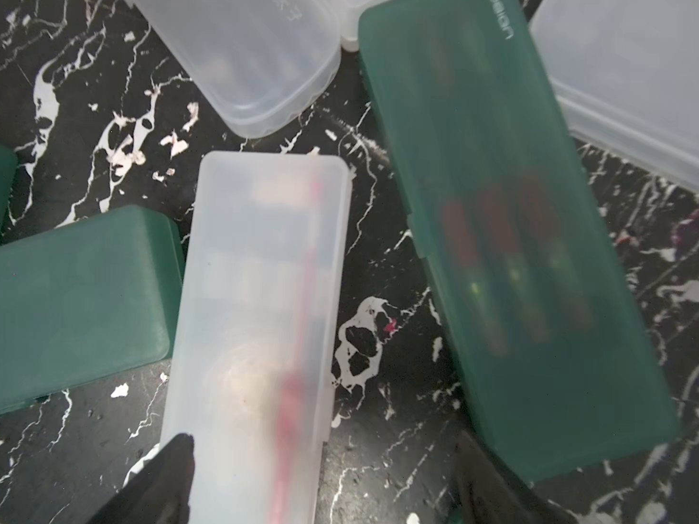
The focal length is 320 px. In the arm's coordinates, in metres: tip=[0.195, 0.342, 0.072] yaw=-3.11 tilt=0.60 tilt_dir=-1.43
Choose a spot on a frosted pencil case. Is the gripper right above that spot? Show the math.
Frosted pencil case: at (258, 300)
Spot straight below the gripper: (336, 398)
Offset right in the image ≈ -0.032 m
Offset up in the image ≈ 0.043 m
Image right, in the arm's axes = (cos(yaw), sin(yaw)) = (cos(-3.11), sin(-3.11)) = (-1.000, -0.032)
Image up, in the arm's axes = (-sin(yaw), cos(yaw)) = (0.032, -1.000)
Move = offset right × image right + offset up × image up = -0.032 × (-1.000, -0.032) + 0.043 × (0.032, -1.000) = (0.033, -0.042) m
Target = tip + move = (0.195, 0.342) + (0.033, -0.042) = (0.228, 0.300) m
Distance to move = √(0.033² + (-0.042)²) = 0.053 m
Lined up (within 0.02 m)? 0.053 ≥ 0.02, so no
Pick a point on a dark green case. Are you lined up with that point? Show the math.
Dark green case: at (516, 224)
Spot straight below the gripper: (336, 398)
Offset right in the image ≈ 0.078 m
Offset up in the image ≈ 0.074 m
Image right, in the arm's axes = (cos(yaw), sin(yaw)) = (cos(-3.11), sin(-3.11)) = (-1.000, -0.032)
Image up, in the arm's axes = (-sin(yaw), cos(yaw)) = (0.032, -1.000)
Move = offset right × image right + offset up × image up = 0.078 × (-1.000, -0.032) + 0.074 × (0.032, -1.000) = (-0.076, -0.076) m
Target = tip + move = (0.195, 0.342) + (-0.076, -0.076) = (0.119, 0.266) m
Distance to move = √((-0.076)² + (-0.076)²) = 0.107 m
Lined up (within 0.02 m)? 0.107 ≥ 0.02, so no
